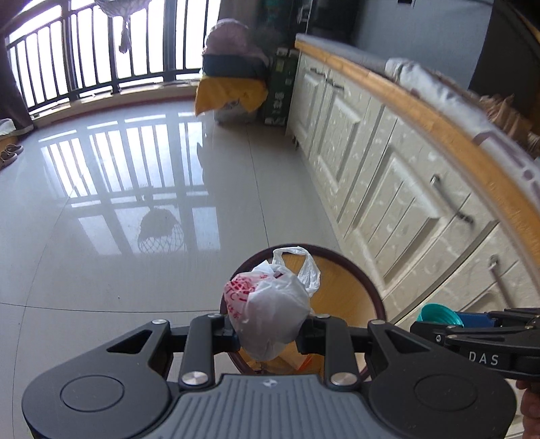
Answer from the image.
### At which pixel can you see the glossy tiled floor, and how far away, in metres?
column 118, row 209, 0.762 metres

### Which is closer to where the photo was taken from, point column 323, row 143 or point column 251, row 84?
point column 323, row 143

### Could you estimate how far the crumpled white plastic bag is from the camera? Measure in metres.
0.101

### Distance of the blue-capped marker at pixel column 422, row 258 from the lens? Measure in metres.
not in this picture

### Depth to point column 161, row 299, please. Measure in metres.
0.587

